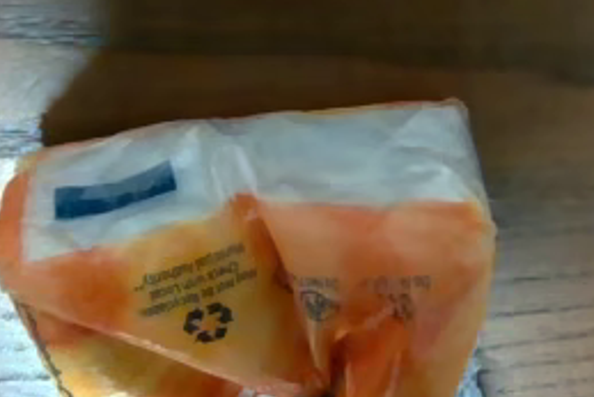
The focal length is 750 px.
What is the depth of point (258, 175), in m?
0.080
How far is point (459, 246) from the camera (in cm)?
7.7
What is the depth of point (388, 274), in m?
0.078
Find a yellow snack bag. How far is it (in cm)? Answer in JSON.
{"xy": [241, 260], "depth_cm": 8.0}
